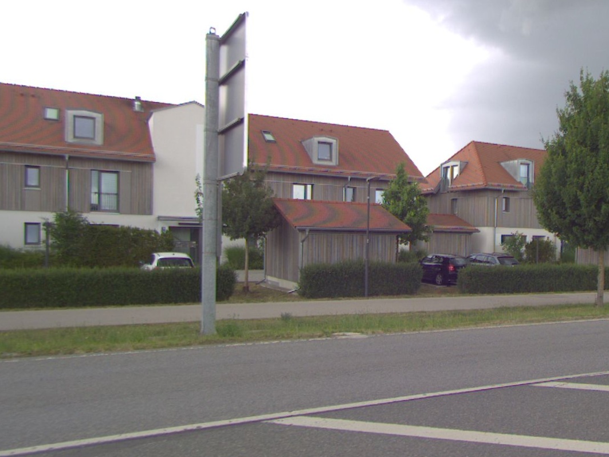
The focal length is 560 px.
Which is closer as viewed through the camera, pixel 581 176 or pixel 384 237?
pixel 581 176

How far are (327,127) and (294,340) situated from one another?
1363 inches

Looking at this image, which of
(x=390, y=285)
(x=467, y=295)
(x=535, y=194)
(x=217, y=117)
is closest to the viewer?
(x=217, y=117)

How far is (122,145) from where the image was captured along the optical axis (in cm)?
3332

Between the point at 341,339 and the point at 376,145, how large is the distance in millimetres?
33896

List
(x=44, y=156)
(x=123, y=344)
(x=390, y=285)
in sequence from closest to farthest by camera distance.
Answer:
(x=123, y=344) < (x=390, y=285) < (x=44, y=156)

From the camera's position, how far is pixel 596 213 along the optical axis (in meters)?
16.0

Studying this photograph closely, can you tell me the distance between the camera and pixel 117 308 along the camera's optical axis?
16087 millimetres

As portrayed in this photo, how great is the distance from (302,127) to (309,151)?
4314 mm

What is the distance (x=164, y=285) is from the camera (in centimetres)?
1867

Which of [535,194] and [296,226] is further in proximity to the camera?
[296,226]

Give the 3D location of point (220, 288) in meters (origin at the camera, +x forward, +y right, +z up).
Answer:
(19.31, -2.71, -1.91)

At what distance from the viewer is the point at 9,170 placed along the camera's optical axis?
31606 millimetres

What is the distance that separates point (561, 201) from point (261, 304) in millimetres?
9876

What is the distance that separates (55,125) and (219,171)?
80.7ft

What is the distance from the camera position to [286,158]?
36468 millimetres

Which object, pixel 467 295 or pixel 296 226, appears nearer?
pixel 467 295

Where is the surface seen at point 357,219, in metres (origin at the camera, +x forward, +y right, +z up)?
(22.58, 2.14, 0.35)

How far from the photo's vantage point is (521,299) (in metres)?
18.6

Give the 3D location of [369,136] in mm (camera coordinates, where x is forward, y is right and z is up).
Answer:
(42448, 4969, 6633)

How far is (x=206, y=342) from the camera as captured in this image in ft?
28.2

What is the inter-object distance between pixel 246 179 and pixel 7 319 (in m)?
9.96

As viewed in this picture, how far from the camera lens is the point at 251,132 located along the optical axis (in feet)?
126
